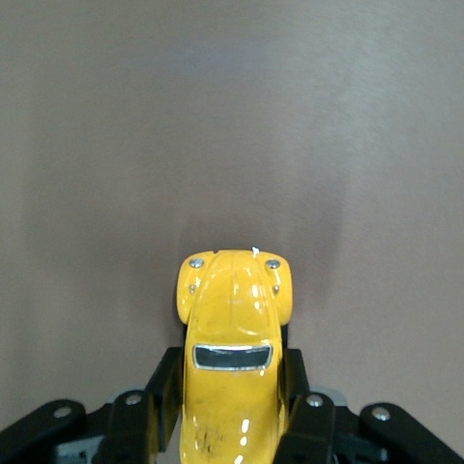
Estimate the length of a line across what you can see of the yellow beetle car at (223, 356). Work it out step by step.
Physical size: about 3.4 cm
Endpoints: (185, 356), (281, 356)
Apparent size = 281 - 185 = 96 px
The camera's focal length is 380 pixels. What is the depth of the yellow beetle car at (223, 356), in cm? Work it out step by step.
Depth = focal length * physical size / apparent size = 380 * 3.4 / 96 = 13.5 cm
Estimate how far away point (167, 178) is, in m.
0.156
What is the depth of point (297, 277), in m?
0.161
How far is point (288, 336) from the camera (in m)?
0.162
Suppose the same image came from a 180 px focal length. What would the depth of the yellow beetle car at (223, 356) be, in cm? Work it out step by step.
Depth = focal length * physical size / apparent size = 180 * 3.4 / 96 = 6.4 cm
